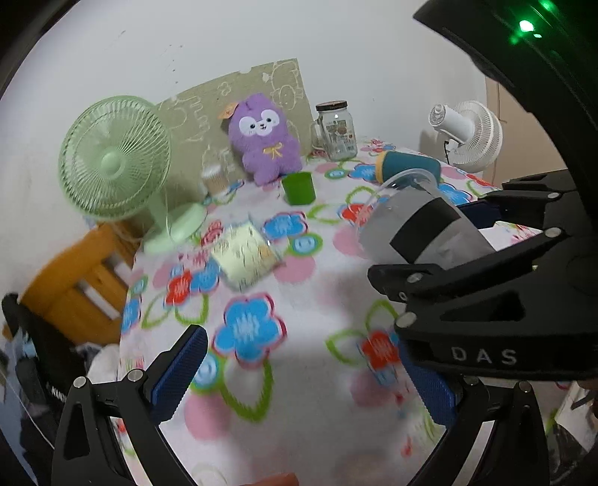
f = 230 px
1. Which piece, left or right, would the white fan land in if the picture were sliced top to bottom at a point between the white fan and the green cup?
right
2. If the photo were cut vertically halfway between the white fan and the green cup, would the white fan be on the right or left piece?
right
